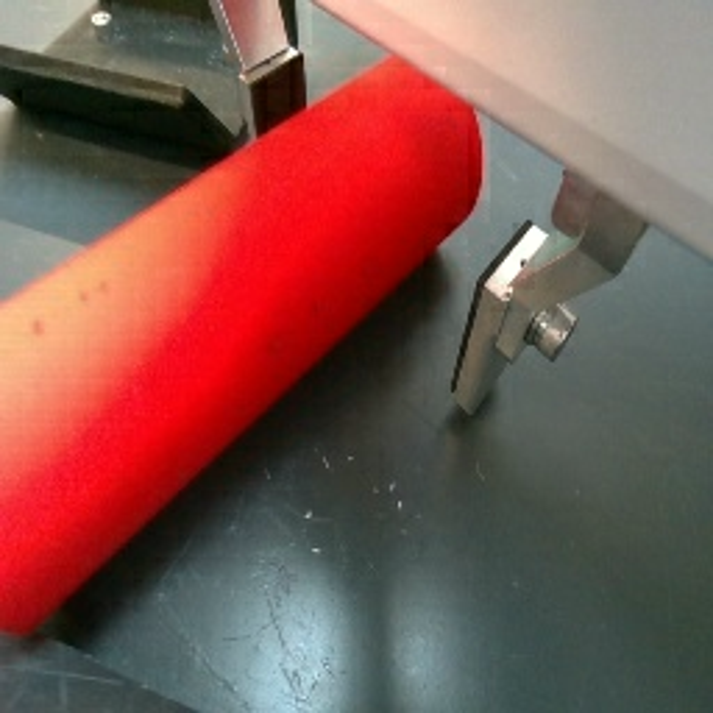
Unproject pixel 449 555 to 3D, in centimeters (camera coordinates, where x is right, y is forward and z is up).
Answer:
(2.7, 11.5, -4.0)

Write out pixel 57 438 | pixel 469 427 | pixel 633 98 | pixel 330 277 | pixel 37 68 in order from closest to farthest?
pixel 633 98
pixel 57 438
pixel 330 277
pixel 469 427
pixel 37 68

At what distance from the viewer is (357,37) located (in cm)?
23.9

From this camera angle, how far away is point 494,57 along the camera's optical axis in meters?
0.067

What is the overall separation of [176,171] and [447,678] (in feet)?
0.573

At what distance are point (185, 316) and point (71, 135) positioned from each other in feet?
0.516

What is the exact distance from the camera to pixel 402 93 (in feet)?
0.410

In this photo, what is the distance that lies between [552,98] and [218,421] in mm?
83

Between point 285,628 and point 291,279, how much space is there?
0.211 feet

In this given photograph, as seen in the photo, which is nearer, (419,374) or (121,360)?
(121,360)

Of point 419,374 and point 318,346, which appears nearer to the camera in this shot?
point 318,346

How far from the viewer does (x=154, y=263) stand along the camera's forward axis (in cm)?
9.5

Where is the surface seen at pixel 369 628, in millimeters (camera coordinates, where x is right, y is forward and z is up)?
(5, 107, -50)

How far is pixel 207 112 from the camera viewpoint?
0.163m

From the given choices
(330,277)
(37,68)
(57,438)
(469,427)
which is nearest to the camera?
(57,438)

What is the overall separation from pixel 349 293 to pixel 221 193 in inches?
1.48

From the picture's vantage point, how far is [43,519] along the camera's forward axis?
8.4 centimetres

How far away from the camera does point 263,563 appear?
0.374 feet

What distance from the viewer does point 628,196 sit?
0.204 feet

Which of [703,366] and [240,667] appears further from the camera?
[703,366]

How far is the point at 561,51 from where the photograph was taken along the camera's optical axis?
61 millimetres

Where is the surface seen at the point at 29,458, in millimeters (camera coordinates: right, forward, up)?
(-61, 82, -15)

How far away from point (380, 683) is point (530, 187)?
0.154m
